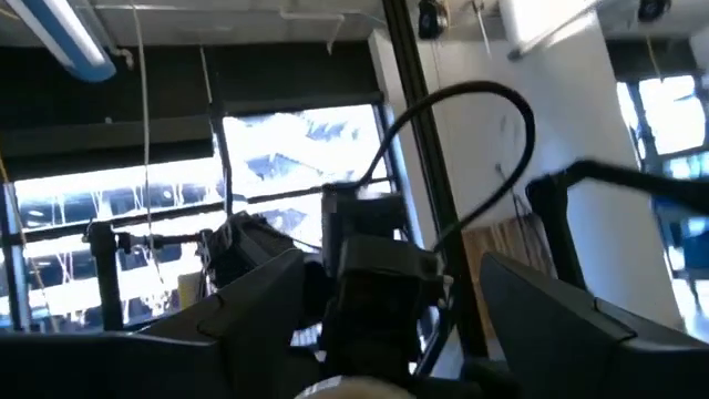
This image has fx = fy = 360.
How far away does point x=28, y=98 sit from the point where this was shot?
2.68 meters.
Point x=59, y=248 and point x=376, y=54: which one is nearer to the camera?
Point x=59, y=248.
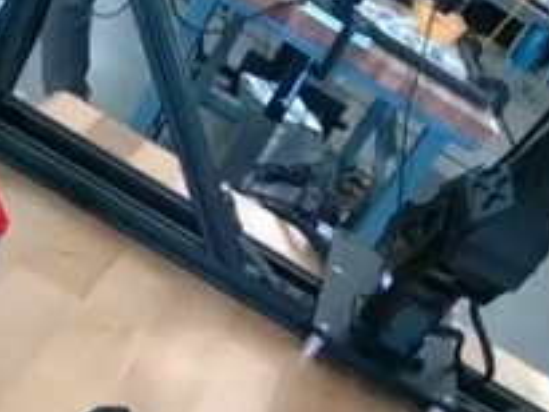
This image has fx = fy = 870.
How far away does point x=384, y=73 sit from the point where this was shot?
1.87 meters.
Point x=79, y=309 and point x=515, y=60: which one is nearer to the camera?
Point x=79, y=309.
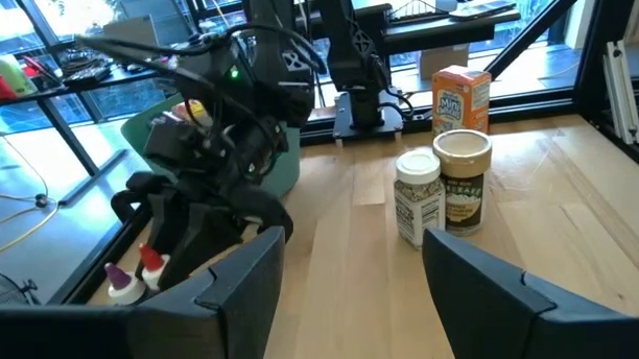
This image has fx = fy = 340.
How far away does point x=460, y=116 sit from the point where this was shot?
0.49 meters.
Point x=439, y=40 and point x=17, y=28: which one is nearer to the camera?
Point x=439, y=40.
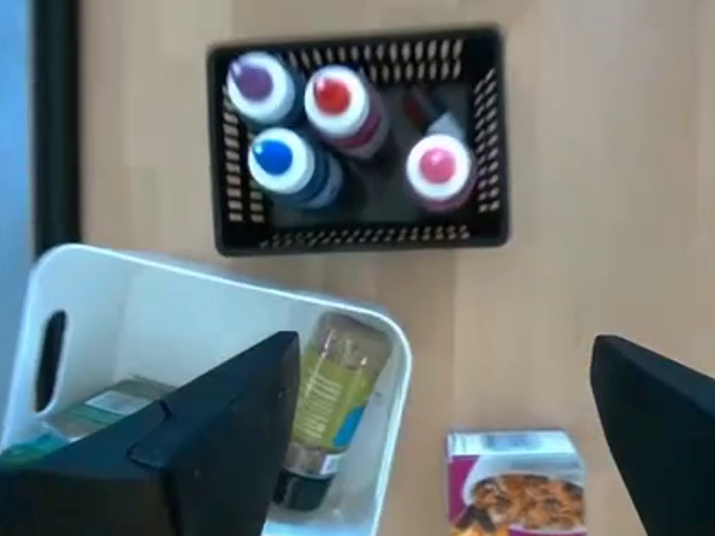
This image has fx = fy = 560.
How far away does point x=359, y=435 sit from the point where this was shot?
0.34 meters.
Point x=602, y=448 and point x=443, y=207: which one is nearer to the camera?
Point x=443, y=207.
